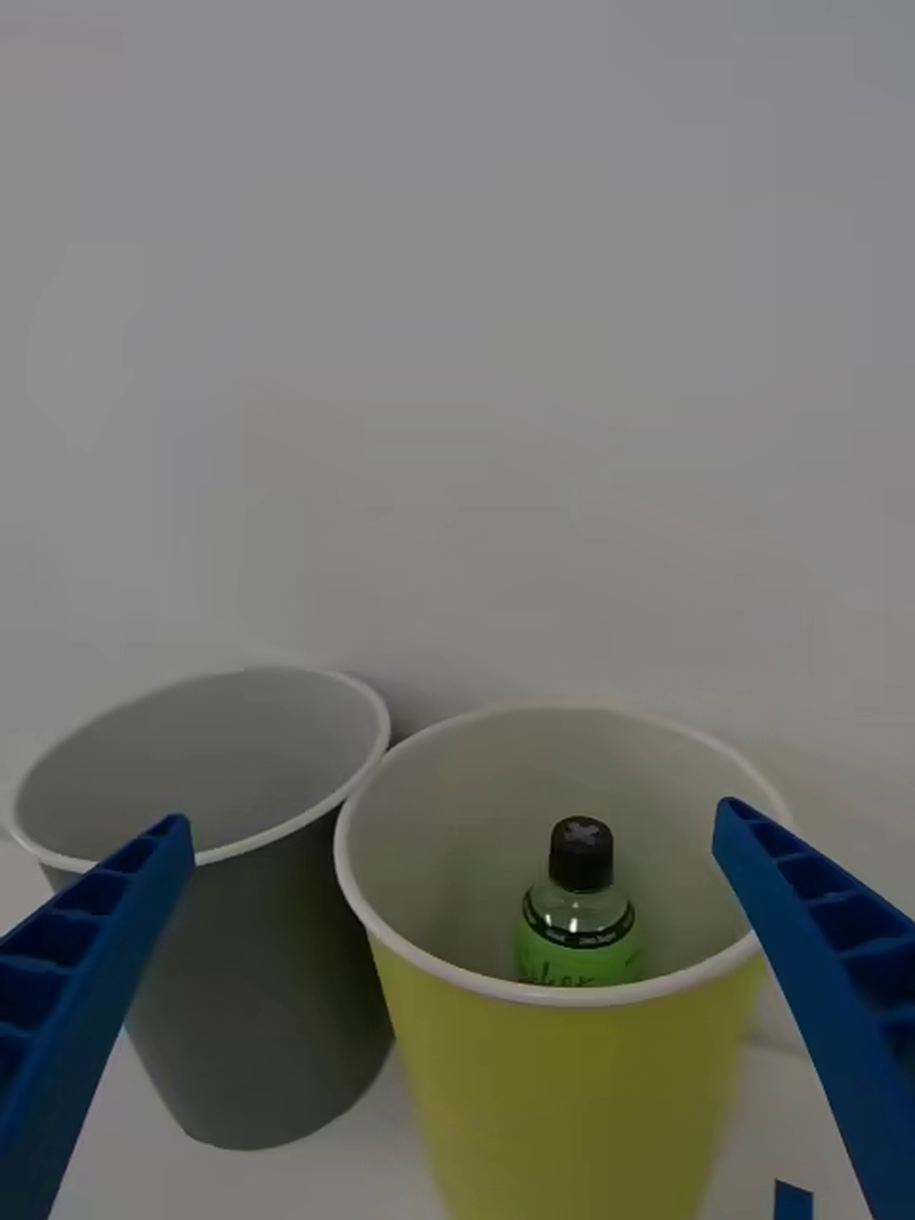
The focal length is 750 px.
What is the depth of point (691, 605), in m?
0.40
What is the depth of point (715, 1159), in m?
0.41
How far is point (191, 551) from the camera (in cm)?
50.2
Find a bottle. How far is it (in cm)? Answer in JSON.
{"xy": [572, 925], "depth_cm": 35.1}
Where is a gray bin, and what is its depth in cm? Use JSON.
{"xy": [262, 997], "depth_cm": 37.4}
